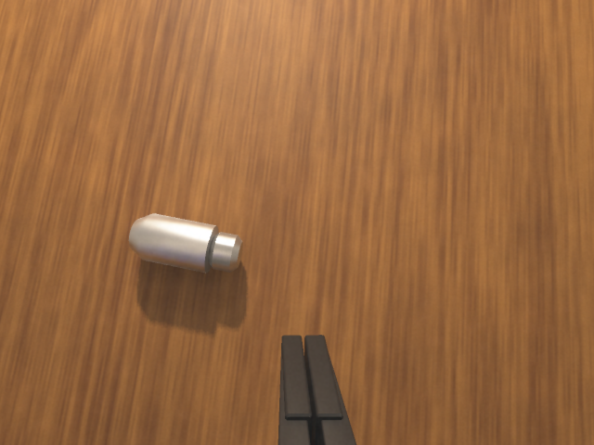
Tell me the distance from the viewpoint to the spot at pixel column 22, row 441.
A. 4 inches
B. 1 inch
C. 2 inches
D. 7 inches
D

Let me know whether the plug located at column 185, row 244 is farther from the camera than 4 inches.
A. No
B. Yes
B

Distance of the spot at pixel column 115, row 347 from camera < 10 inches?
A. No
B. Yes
B

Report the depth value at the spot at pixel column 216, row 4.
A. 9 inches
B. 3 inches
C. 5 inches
A

